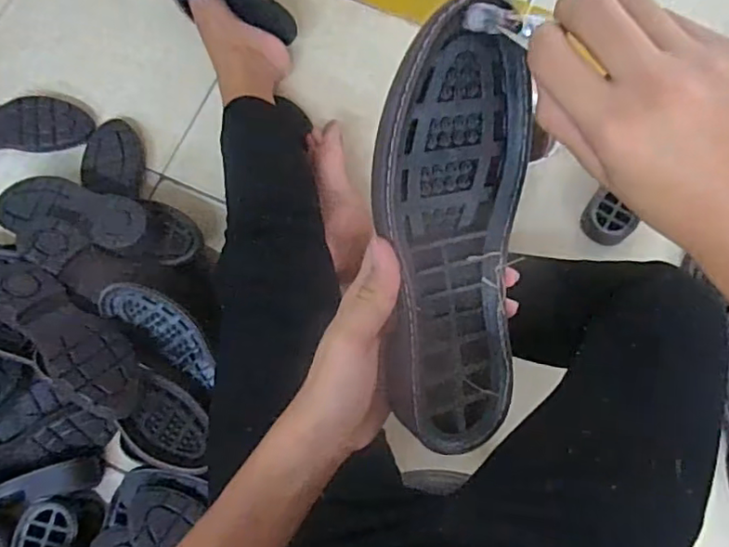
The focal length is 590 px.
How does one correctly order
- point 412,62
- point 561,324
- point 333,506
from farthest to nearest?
1. point 561,324
2. point 333,506
3. point 412,62

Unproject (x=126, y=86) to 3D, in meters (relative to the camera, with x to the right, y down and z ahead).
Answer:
(-0.389, -0.303, 0.979)

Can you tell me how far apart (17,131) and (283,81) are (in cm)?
41.9

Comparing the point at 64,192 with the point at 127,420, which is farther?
the point at 64,192

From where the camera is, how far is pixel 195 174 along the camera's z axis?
0.93m

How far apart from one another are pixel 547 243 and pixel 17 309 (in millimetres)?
692

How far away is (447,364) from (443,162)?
11.8 cm

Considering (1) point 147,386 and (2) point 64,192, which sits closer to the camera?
(1) point 147,386

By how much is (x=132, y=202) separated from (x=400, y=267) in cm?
60.0

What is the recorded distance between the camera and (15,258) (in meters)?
0.77

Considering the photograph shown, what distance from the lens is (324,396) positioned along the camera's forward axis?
323 mm

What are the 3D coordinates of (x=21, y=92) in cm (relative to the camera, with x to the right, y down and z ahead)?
(-54.6, -28.7, 95.4)

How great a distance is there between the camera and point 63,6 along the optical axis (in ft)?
3.34

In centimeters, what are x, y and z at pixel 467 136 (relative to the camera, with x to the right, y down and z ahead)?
(5.9, -7.7, 33.8)

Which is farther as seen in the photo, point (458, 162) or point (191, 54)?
point (191, 54)

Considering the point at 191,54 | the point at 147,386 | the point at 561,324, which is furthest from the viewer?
the point at 191,54

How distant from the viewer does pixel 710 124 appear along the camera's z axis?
0.23 m

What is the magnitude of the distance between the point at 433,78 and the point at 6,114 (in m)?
0.87

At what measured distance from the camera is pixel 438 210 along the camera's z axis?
0.34m

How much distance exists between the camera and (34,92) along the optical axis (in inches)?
37.49

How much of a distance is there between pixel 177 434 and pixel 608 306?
0.53m

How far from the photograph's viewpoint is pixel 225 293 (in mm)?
683

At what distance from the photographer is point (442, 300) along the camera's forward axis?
1.113ft
